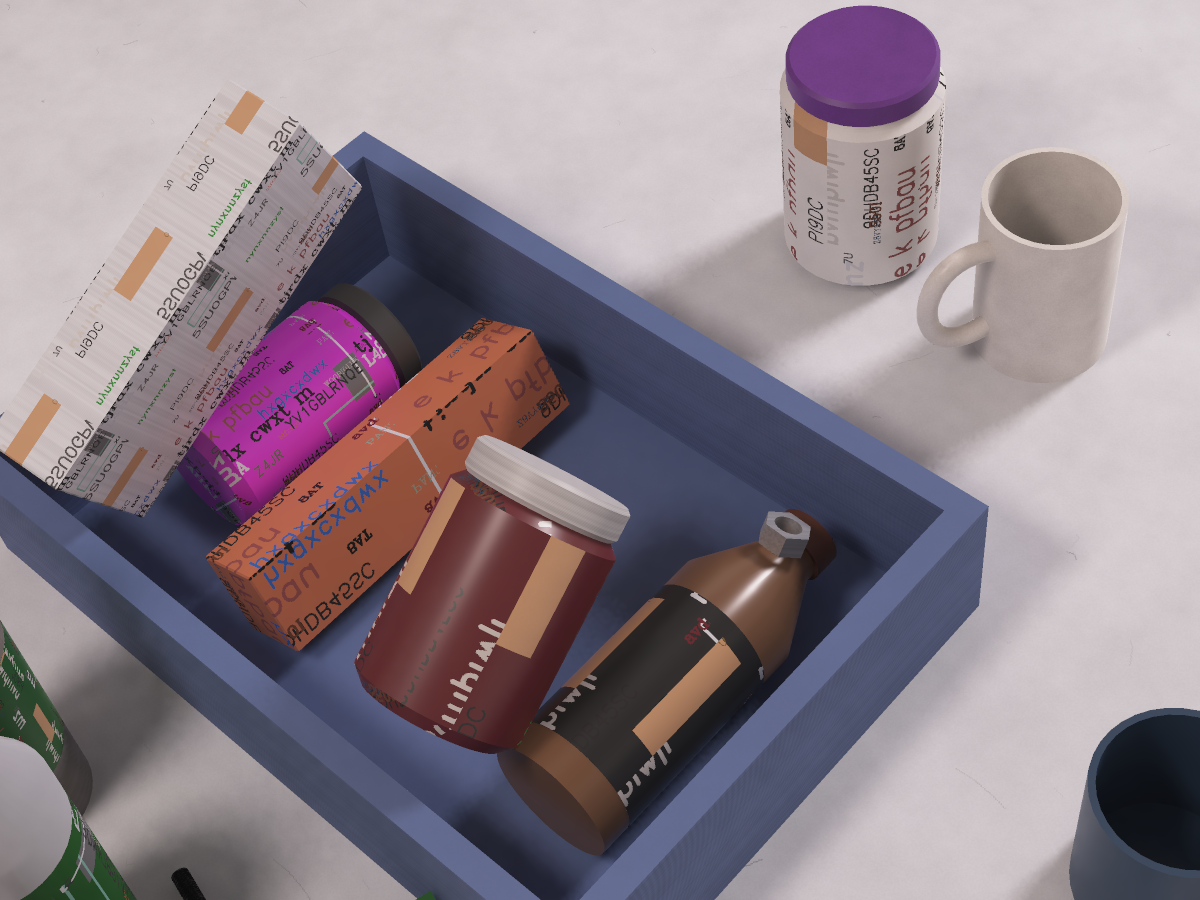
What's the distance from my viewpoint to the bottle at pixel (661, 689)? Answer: 0.790 m
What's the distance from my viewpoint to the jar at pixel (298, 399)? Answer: 0.899 m
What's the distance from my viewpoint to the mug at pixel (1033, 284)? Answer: 0.891 m
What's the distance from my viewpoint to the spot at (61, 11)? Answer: 1.194 m
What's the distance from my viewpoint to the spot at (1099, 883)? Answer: 0.744 m
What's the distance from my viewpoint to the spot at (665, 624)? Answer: 0.806 m
